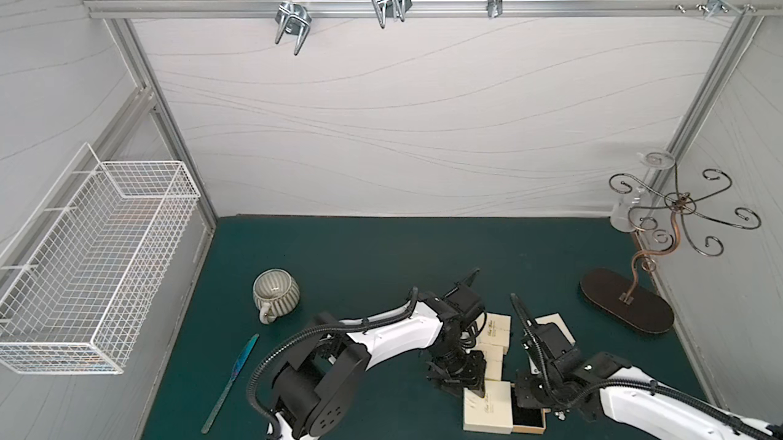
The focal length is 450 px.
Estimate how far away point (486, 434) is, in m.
0.871
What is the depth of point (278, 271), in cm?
103.9
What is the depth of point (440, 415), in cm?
87.5
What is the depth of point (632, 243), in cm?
120.8
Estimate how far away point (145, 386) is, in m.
0.938
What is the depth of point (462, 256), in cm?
118.0
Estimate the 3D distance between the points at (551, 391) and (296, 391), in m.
0.369
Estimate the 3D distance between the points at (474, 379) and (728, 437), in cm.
39.6
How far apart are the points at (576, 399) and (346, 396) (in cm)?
31.8
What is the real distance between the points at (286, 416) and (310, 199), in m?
0.774
